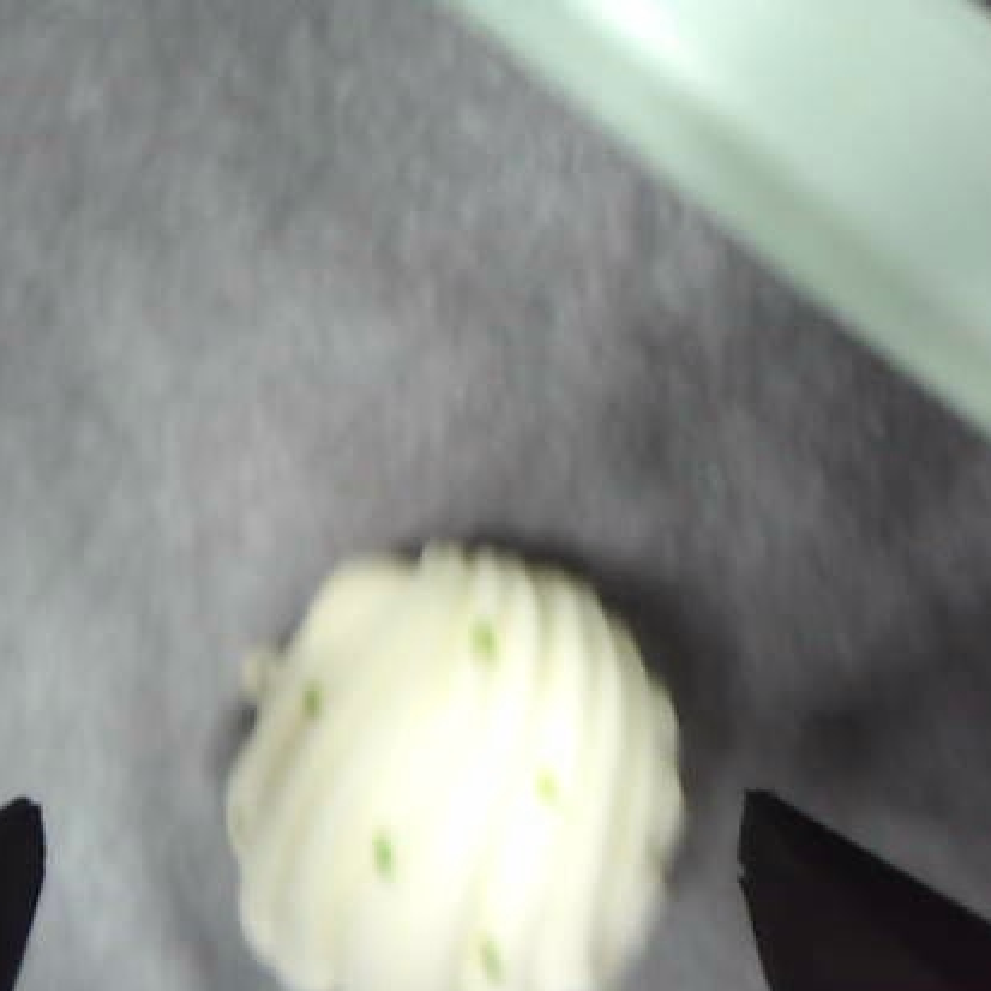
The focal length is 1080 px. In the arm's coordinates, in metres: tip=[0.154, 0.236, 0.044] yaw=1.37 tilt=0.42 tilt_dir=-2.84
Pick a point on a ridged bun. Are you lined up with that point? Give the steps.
Ridged bun: at (457, 800)
Going straight down, the gripper lands at: (400, 832)
Gap right in the image ≈ 0.008 m
Gap up in the image ≈ 0.006 m
Image right, in the arm's axes = (cos(yaw), sin(yaw)) = (cos(1.37), sin(1.37)) = (0.199, 0.980)
Image up, in the arm's axes = (-sin(yaw), cos(yaw)) = (-0.980, 0.199)
Move = gap right × image right + gap up × image up = 0.008 × (0.199, 0.980) + 0.006 × (-0.980, 0.199) = (-0.004, 0.009) m
New position = tip + move = (0.154, 0.236) + (-0.004, 0.009) = (0.150, 0.245) m
Length of the move = √((-0.004)² + 0.009²) = 0.010 m
Lined up (within 0.02 m)? 0.010 < 0.02, so yes
